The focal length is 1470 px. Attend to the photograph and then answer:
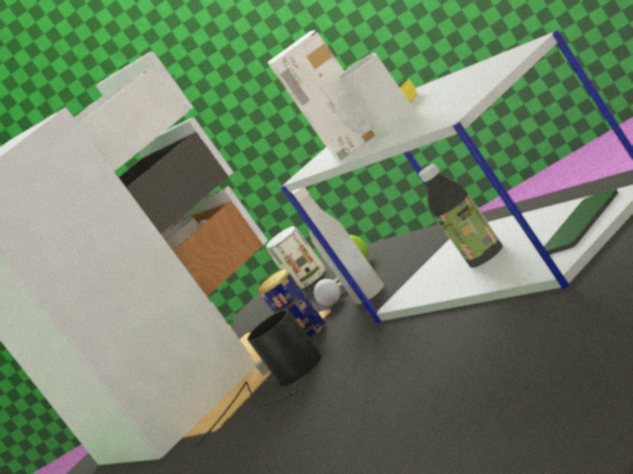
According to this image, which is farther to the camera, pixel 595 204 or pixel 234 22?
pixel 234 22

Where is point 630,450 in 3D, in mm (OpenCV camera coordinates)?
(328, 224, 1536)

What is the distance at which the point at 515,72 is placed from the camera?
6.801 feet

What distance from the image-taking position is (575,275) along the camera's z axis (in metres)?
2.073

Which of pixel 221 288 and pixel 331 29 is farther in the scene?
pixel 221 288

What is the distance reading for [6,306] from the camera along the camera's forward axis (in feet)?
8.417

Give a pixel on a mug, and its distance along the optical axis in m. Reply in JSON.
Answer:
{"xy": [284, 348], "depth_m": 2.433}

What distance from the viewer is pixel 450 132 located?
202.2 centimetres

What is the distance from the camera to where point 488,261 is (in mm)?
2322

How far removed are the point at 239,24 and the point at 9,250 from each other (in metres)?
3.188

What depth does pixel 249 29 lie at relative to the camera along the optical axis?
5.521 m

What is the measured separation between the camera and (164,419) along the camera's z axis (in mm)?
2550

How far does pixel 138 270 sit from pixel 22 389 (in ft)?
12.451

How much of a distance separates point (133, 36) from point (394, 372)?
3.633 metres

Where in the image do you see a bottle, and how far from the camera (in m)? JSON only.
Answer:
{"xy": [341, 248], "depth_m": 2.576}

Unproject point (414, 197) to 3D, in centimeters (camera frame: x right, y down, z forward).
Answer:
(37.9, -15.4, 565.9)

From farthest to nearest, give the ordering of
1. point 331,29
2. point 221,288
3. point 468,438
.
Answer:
point 221,288 → point 331,29 → point 468,438

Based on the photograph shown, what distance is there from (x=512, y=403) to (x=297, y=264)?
3.725 ft

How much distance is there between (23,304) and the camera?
251.2 centimetres
